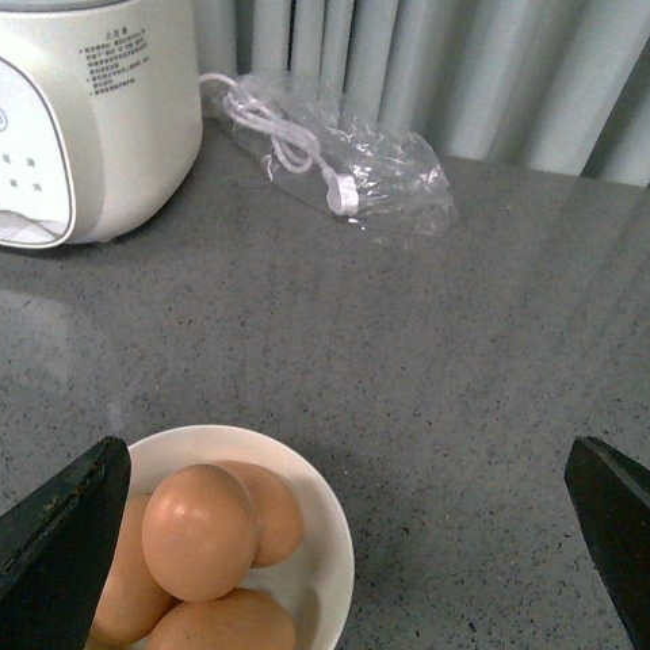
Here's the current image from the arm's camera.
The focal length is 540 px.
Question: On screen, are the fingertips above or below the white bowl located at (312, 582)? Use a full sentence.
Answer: The fingertips appear above the white bowl located at (312, 582) in the picture.

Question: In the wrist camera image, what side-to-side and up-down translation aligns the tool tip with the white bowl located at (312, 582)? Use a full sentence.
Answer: In the wrist camera view, aligning the jaws with the white bowl located at (312, 582) takes a move of 0.0 in to the left and 5.4 in down.

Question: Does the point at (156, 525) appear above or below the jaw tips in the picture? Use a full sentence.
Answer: The point at (156, 525) appears below the jaw tips in the picture.

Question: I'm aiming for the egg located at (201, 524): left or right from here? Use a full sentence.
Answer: To line up with the egg located at (201, 524), the gripper must shift left.

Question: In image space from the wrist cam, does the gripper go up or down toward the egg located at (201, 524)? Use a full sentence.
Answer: The gripper, to aim squarely at the egg located at (201, 524), must move in the image down.

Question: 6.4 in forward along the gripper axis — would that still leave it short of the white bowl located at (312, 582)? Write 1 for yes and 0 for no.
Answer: 0

